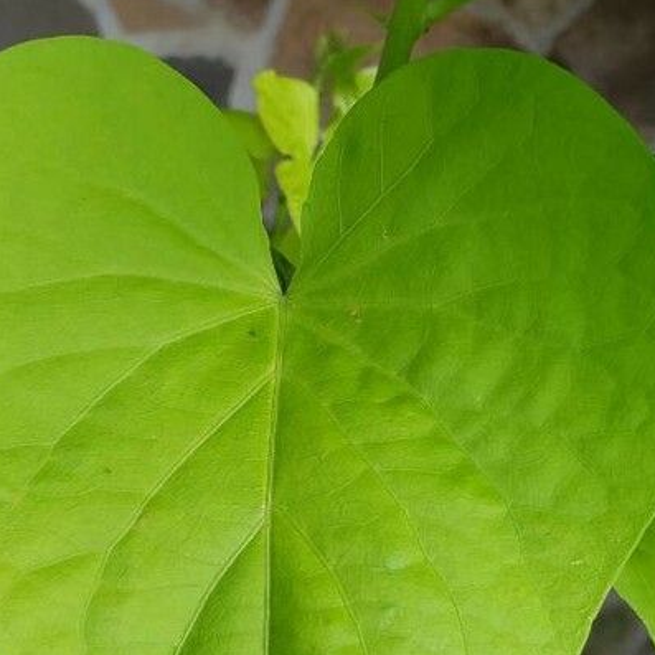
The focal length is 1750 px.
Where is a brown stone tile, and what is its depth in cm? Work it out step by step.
Position in the image: (358, 17)
Endpoints: (287, 14), (508, 38)
Apparent size = √((508 - 287)² + (38 - 14)²) = 222 px
True size ≈ 18.9 cm
Depth = focal length · true size / apparent size = 1750 · 18.9 / 222 = 149.0 cm
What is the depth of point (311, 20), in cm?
148.8
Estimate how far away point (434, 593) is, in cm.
74.5
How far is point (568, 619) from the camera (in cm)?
73.2
